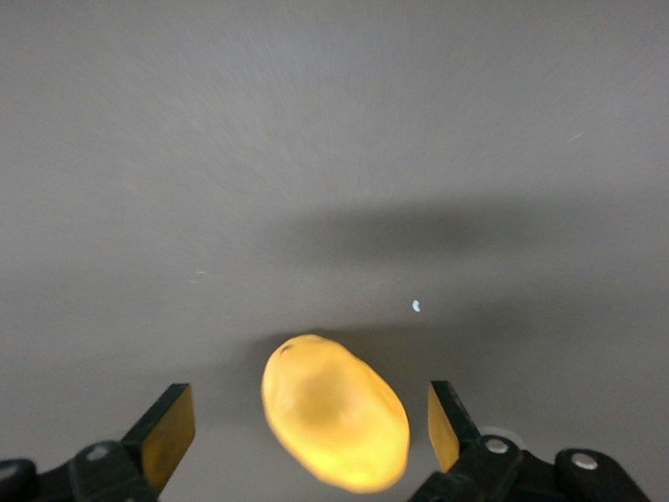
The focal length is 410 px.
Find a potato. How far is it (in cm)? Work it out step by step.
Pixel: (335, 414)
Edges: (273, 352), (399, 478)
Size in the image = sqrt((399 - 273)**2 + (478 - 352)**2) = 178 px
True size ~ 9.1 cm
Distance from the camera = focal length * true size / size in the image = 410 * 9.1 / 178 = 21.0 cm
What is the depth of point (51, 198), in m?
0.22
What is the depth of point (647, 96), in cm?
20.7
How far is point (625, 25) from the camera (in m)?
0.20
